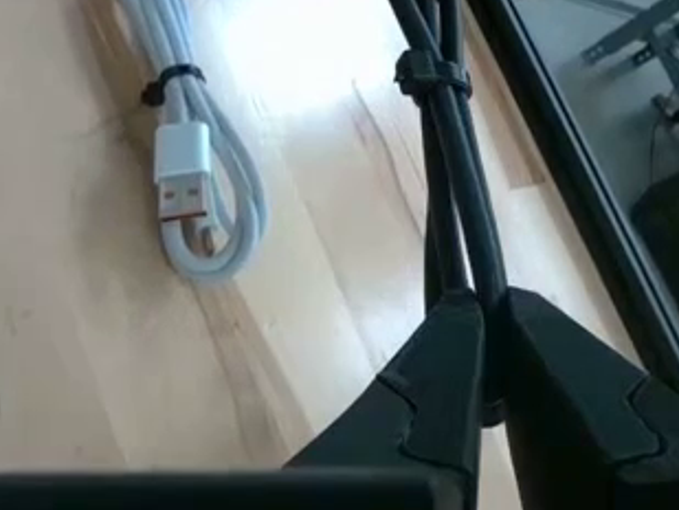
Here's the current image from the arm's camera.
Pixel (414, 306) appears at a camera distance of 0.267 m.
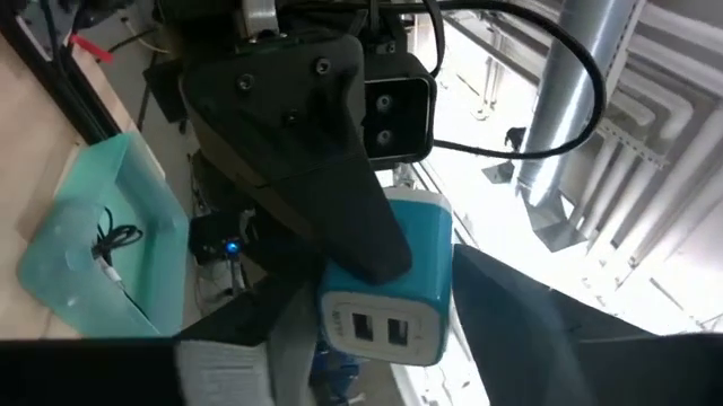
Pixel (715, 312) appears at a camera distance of 2.028 m.
